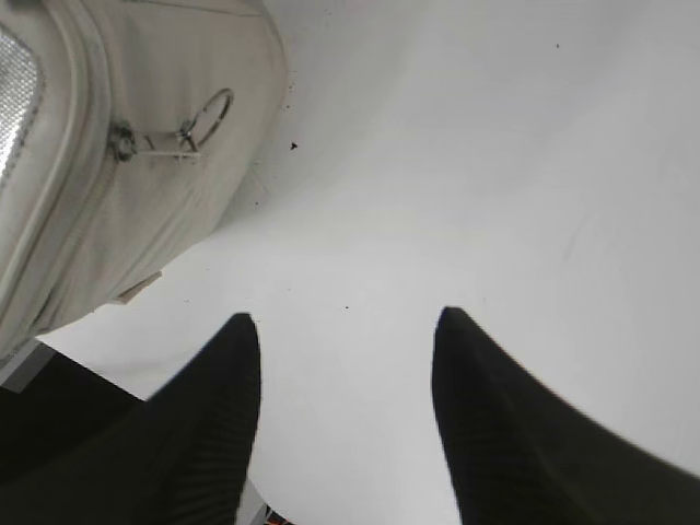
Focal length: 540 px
### what is distance of the spot at pixel (394, 347) to the camera
(in cm) Number only.
28.4

### does the spot at pixel (637, 177) sit further than 13 cm away from the lens
True or false?
True

### the zipper at (164, 140) further than 11 cm from cam
True or false?
True

